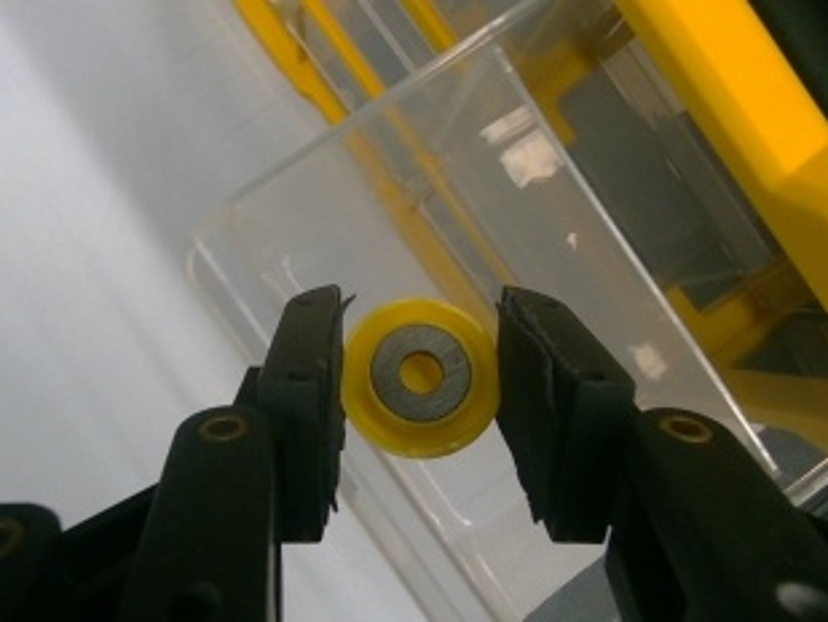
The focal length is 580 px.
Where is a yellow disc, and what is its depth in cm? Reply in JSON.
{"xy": [416, 339], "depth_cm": 8.7}
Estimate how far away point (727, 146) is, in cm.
11.8
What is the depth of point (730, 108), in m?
0.114
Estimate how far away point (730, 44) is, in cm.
11.3
